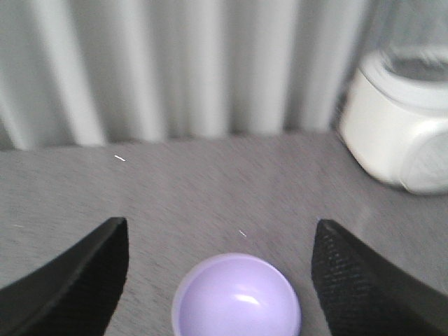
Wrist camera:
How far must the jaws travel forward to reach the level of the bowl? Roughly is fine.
247 mm
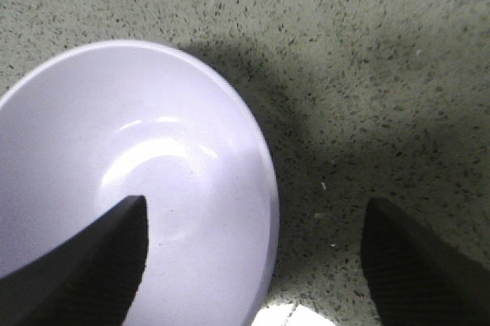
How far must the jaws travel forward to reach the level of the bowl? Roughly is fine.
79 mm
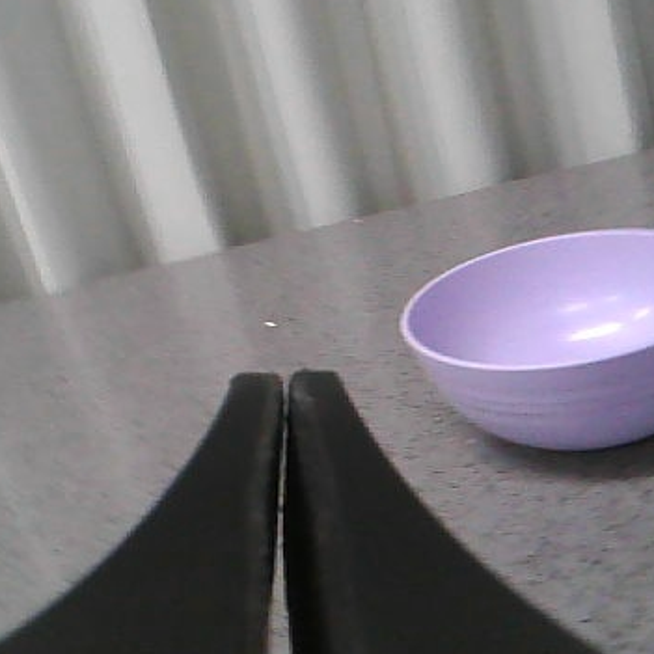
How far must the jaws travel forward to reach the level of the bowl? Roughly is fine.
275 mm
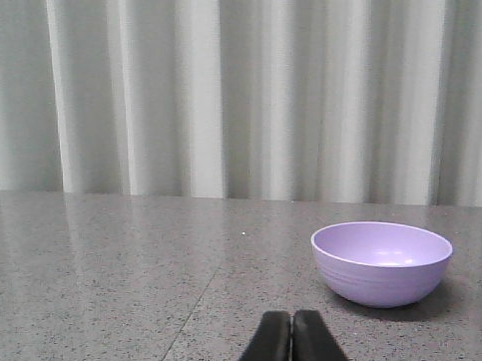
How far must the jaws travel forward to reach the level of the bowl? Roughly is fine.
275 mm
